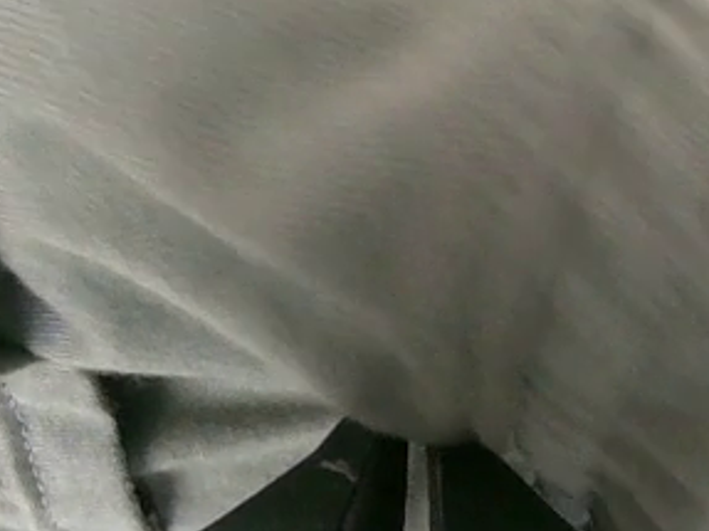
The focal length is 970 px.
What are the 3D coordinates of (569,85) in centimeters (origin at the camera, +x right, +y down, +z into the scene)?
(2.4, -2.0, 10.5)

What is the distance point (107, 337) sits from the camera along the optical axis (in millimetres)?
136

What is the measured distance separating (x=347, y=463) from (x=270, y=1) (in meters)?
0.051

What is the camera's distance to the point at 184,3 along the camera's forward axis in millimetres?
109

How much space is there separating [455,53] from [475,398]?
0.131ft

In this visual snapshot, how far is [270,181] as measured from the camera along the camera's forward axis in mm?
113

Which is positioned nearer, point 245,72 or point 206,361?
point 245,72

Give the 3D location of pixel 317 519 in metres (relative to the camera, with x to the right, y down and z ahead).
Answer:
(-0.003, 0.023, 0.089)

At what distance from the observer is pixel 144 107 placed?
11.4 cm

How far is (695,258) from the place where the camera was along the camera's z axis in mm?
106

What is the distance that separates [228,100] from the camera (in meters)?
0.112

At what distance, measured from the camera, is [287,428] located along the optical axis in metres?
0.144

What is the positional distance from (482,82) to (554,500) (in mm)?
51

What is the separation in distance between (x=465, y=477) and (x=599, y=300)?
2.6 cm

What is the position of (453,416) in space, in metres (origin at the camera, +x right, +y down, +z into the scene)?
(0.012, 0.018, 0.115)

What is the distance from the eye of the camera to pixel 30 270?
0.135 metres

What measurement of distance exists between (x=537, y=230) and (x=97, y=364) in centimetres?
6.7

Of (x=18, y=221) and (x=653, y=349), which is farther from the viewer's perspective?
(x=18, y=221)

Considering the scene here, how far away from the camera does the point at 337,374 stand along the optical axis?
0.387 ft
